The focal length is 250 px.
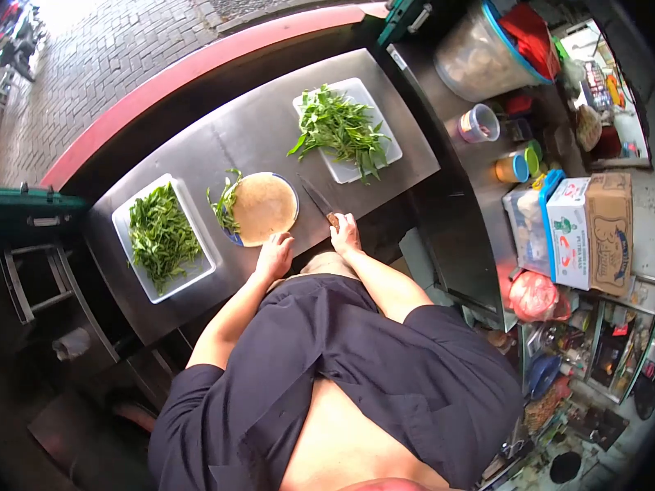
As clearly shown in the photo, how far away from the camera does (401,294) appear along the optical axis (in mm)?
495

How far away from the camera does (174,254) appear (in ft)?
2.382

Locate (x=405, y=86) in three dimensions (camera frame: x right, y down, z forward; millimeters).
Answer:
(324, -634, 826)

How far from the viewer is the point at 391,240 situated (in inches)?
67.06

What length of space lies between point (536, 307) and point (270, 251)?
3.971 feet

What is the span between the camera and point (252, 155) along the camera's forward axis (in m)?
0.757

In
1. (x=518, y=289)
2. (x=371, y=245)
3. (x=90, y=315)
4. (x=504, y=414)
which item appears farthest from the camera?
(x=371, y=245)

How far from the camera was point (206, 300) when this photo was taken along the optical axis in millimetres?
827

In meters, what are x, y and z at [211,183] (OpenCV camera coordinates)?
(-0.379, -0.207, 0.749)

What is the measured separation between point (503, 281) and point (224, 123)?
53.91 inches

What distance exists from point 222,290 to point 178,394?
60.2 cm

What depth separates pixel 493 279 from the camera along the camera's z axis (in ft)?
3.480

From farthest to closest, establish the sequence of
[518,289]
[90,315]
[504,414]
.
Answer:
[518,289] → [90,315] → [504,414]

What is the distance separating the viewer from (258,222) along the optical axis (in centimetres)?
77.9

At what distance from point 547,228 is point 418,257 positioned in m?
1.132

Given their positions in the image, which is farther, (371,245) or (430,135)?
(371,245)

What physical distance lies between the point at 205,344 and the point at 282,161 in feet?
1.999

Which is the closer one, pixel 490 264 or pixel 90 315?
pixel 90 315

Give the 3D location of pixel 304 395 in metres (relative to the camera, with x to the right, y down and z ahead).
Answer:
(-0.020, 0.147, 0.215)

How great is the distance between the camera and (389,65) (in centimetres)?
80.3

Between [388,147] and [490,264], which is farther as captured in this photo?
[490,264]

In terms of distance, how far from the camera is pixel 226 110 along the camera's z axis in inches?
27.90

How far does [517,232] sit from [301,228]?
974mm
